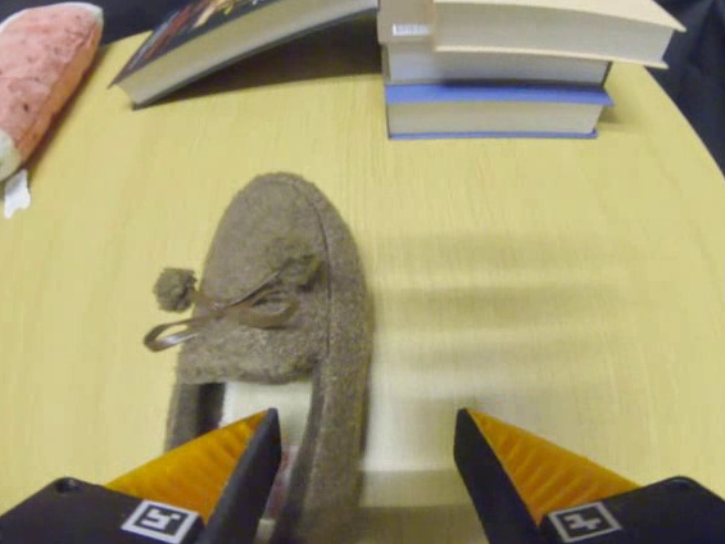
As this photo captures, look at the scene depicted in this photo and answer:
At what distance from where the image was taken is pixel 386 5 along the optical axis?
22.3 cm

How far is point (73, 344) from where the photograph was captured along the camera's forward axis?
0.22 m

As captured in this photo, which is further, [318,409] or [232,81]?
[232,81]

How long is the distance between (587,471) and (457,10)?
9.23 inches

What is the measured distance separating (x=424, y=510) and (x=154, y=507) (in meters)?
0.13

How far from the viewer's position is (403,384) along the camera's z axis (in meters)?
0.19

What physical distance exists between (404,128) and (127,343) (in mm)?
242

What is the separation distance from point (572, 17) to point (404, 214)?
0.552 feet

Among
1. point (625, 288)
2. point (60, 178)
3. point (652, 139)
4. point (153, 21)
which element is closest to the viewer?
point (625, 288)

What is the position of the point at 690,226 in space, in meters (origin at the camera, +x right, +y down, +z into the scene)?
(0.216, -0.028, 0.207)

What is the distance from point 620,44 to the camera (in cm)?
17.3

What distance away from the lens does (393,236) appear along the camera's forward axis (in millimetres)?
233

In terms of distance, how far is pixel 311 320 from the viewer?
17.7cm

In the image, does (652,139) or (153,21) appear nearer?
(652,139)

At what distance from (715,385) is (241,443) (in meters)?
0.24

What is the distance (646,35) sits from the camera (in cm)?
16.0

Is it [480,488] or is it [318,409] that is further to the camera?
[318,409]

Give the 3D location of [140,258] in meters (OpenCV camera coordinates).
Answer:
(-0.149, -0.007, 0.250)

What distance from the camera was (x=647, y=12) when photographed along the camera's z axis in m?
0.15

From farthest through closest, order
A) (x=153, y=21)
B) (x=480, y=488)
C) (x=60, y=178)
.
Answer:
(x=153, y=21), (x=60, y=178), (x=480, y=488)

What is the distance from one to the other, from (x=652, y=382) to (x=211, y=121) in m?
0.38

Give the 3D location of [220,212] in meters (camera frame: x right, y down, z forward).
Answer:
(-0.094, -0.043, 0.259)

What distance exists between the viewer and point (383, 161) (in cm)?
26.2
